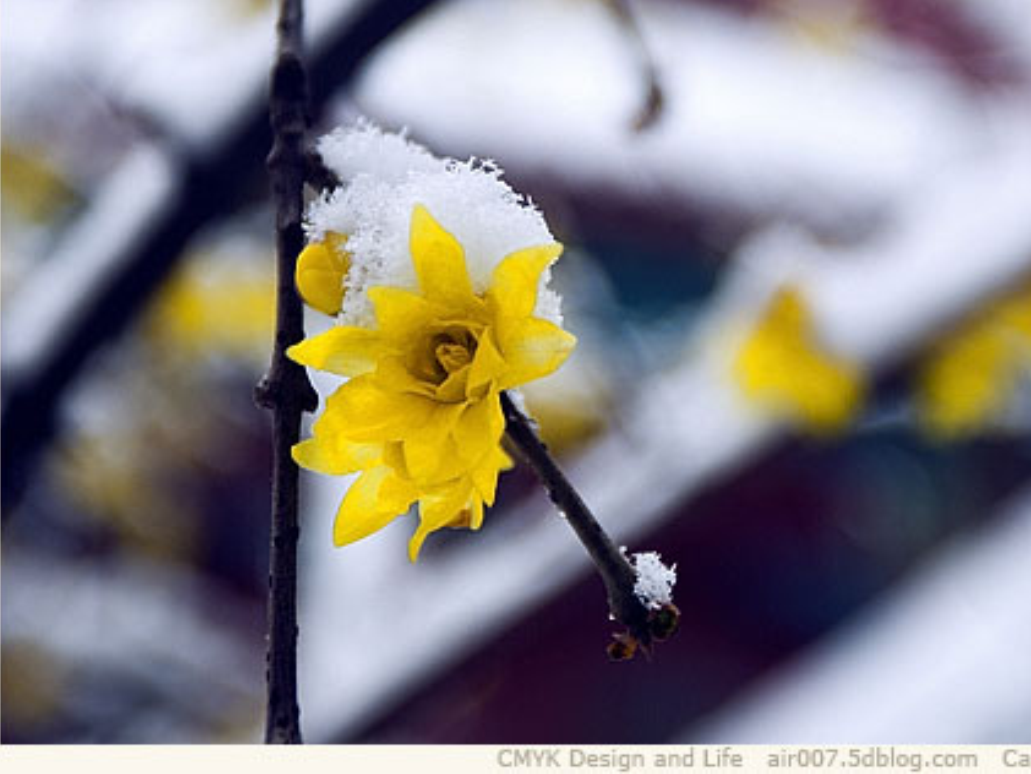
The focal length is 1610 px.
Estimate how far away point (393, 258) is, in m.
0.152
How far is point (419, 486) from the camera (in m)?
0.155
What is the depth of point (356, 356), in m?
0.155
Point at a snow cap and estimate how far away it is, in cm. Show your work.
Position in the image: (390, 209)
Opposite edges: (322, 194), (552, 241)
Apparent span = √((552 − 322)² + (241 − 194)²) = 235 px
Actual span ≈ 2.3 cm
Depth = focal length × actual span ÷ apparent span = 1610 × 2.3 ÷ 235 = 15.8 cm
